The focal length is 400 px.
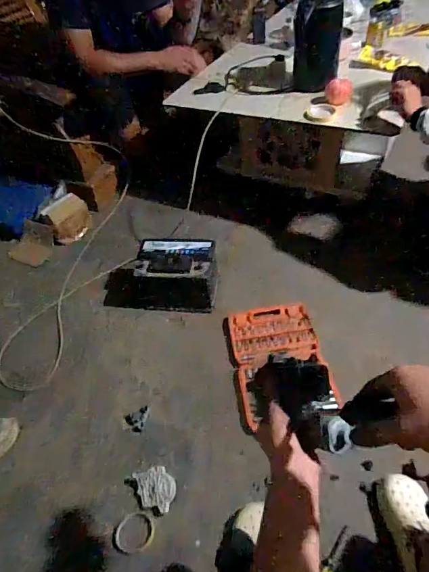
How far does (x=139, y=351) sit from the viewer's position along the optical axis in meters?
1.277

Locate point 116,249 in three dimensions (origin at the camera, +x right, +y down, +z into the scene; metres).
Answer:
(-0.432, -0.163, 1.787)

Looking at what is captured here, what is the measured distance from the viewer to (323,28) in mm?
1243

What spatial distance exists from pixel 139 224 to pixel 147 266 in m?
0.619

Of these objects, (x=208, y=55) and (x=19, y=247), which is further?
(x=208, y=55)

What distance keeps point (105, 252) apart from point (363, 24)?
147.9 centimetres

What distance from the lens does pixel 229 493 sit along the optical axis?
965 mm

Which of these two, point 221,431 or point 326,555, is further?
point 221,431

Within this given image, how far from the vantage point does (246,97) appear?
4.447ft

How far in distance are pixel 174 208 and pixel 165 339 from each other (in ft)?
2.423

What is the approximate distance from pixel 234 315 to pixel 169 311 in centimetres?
23.1

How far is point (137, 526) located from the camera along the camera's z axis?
3.083ft

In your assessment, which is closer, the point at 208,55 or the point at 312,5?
the point at 312,5

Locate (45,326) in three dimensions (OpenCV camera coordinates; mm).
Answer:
(-568, 138, 1360)

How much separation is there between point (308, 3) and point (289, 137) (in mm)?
426

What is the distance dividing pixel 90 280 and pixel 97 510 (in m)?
0.778

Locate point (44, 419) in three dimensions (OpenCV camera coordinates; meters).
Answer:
(-0.485, 0.383, 1.158)

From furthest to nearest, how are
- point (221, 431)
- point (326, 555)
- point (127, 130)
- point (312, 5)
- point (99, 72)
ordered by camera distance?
point (127, 130), point (99, 72), point (312, 5), point (221, 431), point (326, 555)

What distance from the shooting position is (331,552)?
2.833 feet

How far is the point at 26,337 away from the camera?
1348 mm

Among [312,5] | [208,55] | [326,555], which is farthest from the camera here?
[208,55]

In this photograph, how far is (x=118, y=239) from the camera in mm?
1787

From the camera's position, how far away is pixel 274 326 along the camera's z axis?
1256mm
